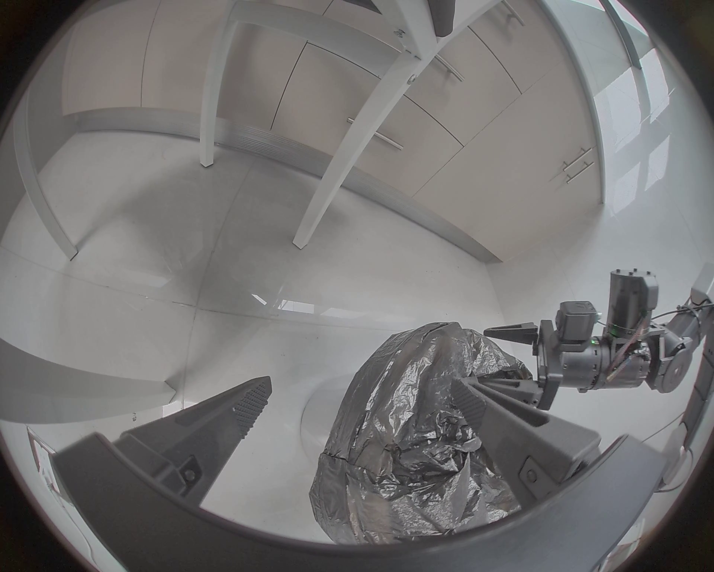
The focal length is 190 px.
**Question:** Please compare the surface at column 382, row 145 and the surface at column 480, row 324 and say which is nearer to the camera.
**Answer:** surface at column 382, row 145

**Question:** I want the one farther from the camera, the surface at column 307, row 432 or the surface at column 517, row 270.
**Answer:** surface at column 517, row 270

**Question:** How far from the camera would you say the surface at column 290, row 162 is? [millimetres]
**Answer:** 498

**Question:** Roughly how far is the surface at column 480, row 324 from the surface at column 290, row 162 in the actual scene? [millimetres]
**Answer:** 928

